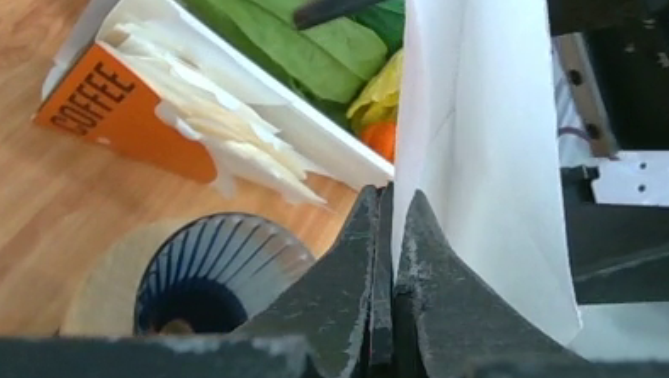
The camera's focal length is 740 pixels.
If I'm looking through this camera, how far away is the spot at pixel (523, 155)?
14.2 cm
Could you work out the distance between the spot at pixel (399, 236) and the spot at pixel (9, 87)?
46.1 cm
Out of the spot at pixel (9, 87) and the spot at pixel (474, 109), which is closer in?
The spot at pixel (474, 109)
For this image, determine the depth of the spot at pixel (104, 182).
52.3 cm
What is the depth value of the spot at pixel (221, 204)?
56.8 cm
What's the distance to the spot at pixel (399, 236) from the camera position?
11.4 cm
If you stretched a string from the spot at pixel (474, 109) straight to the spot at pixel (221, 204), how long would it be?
44.5 cm
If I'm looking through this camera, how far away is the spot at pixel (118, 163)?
53.2 cm
